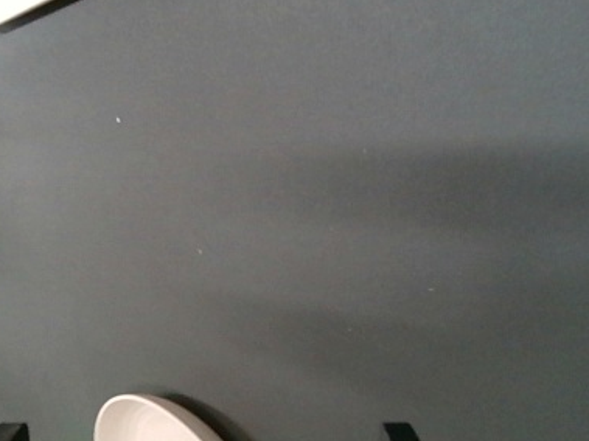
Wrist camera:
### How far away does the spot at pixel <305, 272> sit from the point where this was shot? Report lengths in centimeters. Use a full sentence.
In this image, the depth of the spot at pixel <305, 272> is roughly 31.0 centimetres.

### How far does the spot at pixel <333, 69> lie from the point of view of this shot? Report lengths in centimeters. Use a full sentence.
The spot at pixel <333, 69> appears at a camera distance of 26.7 centimetres.

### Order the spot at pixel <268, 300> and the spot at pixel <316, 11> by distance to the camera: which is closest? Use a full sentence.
Of the two, the spot at pixel <268, 300> and the spot at pixel <316, 11>, the one nearest the camera is the spot at pixel <316, 11>.

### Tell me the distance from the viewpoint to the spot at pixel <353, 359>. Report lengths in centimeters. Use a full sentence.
In this image, the depth of the spot at pixel <353, 359> is roughly 30.7 centimetres.

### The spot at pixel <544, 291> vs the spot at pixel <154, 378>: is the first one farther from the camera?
No.

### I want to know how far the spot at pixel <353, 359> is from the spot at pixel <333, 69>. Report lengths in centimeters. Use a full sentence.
In the real scene, the spot at pixel <353, 359> and the spot at pixel <333, 69> are separated by 14.3 centimetres, point to point.

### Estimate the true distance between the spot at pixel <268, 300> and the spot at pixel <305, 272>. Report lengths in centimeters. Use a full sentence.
The segment joining the spot at pixel <268, 300> and the spot at pixel <305, 272> has a length of 3.6 centimetres.

